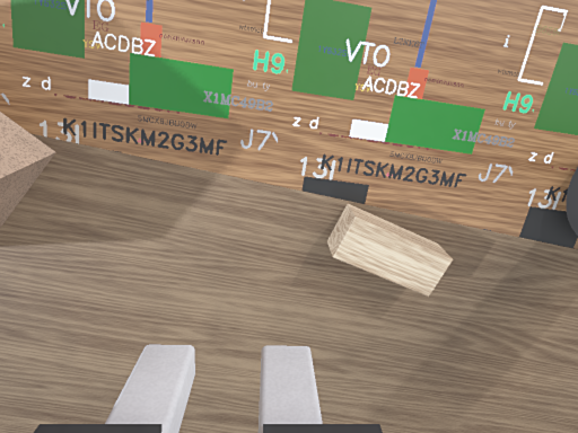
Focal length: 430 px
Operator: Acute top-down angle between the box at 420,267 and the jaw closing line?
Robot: 23°.
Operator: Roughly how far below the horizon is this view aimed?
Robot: 69°.
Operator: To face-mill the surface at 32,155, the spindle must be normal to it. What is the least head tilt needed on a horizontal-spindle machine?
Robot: 0°.
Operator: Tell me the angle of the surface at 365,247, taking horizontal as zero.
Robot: 0°.
